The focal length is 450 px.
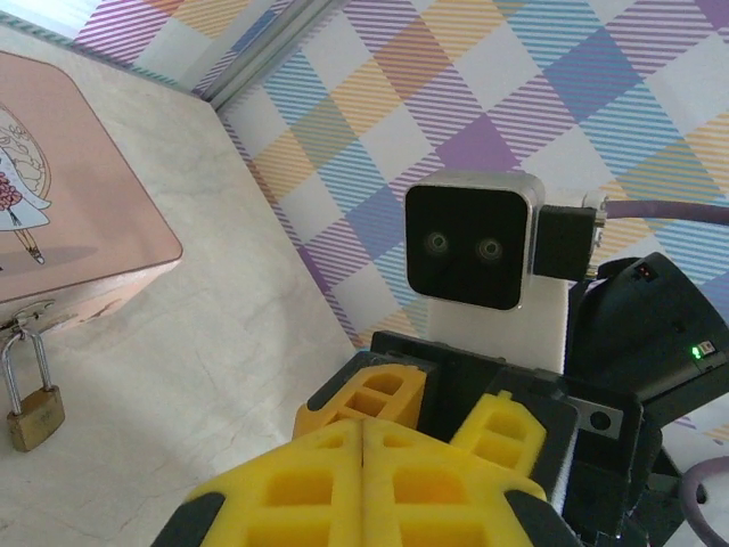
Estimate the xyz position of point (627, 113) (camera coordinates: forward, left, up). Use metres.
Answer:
(0.580, -0.352, 0.212)

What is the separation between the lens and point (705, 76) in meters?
0.55

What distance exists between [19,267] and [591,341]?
0.28m

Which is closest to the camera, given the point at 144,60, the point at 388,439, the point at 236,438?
the point at 388,439

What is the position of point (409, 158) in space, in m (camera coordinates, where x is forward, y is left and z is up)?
(0.684, -0.079, 0.177)

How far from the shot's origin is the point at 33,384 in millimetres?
284

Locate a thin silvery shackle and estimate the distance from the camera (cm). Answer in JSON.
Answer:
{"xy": [44, 365], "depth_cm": 26.0}

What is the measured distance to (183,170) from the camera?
1.833 feet

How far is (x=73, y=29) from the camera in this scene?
517mm

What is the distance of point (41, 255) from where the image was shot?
0.24 m

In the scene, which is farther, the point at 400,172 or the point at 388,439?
the point at 400,172

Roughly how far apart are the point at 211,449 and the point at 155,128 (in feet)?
1.32

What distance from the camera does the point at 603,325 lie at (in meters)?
0.20

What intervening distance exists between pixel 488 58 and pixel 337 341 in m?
0.46

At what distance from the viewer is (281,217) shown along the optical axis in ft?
2.52

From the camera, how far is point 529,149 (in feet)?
2.05

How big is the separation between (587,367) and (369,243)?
1.761 ft

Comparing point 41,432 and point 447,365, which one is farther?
point 41,432
